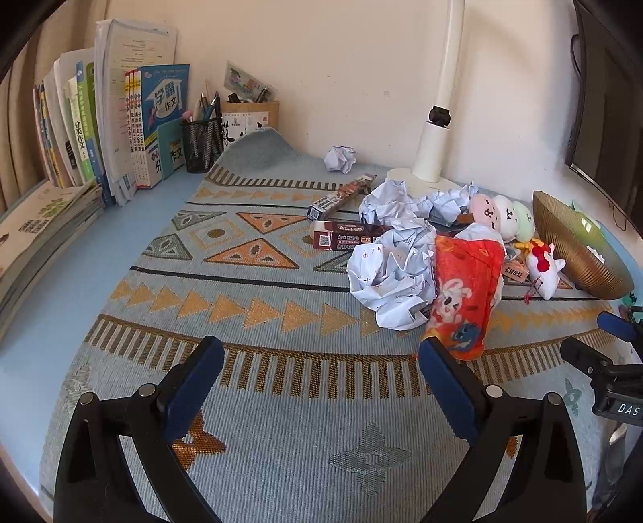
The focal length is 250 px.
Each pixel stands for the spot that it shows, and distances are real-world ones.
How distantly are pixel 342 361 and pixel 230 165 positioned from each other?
321 mm

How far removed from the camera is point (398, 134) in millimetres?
389

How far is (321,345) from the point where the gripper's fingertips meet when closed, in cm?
2.8

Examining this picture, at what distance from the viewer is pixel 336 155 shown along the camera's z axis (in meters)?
0.36

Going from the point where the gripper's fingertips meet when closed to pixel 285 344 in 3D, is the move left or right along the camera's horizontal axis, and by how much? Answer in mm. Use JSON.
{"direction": "left", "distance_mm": 21}

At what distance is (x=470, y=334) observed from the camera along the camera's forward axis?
0.443ft

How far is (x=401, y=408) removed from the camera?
4.85 inches

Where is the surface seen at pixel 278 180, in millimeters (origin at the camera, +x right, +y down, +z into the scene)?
(-60, -132, 352)

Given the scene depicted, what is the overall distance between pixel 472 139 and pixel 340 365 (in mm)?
488

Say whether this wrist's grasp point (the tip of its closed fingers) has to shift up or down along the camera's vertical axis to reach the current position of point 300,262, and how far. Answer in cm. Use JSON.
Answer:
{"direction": "up", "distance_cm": 4.0}

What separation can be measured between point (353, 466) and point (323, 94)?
1.574 ft

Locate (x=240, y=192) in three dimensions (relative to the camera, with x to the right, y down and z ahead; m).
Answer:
(-0.107, -0.104, 0.315)

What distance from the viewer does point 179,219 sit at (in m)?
0.26

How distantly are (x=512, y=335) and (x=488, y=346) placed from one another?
37 mm

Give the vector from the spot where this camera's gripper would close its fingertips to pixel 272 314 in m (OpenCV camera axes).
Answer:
(-0.033, -0.003, 0.040)

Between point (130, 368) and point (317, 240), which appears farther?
point (317, 240)

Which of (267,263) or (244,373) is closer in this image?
(244,373)

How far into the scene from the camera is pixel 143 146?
274mm

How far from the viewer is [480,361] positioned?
0.481 feet

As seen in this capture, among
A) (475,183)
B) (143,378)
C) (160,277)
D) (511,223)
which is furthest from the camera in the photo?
(475,183)

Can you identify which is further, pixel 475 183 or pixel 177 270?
pixel 475 183

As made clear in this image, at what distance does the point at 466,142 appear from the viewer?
379mm

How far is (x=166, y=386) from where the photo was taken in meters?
0.06

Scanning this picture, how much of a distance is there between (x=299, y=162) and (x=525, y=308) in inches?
15.90

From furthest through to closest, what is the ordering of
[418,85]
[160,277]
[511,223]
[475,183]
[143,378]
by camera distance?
[475,183] > [418,85] > [511,223] > [160,277] > [143,378]

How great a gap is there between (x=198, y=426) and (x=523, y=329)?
0.877 ft

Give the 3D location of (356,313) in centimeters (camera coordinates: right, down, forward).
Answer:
(2.7, 3.2, 17.7)
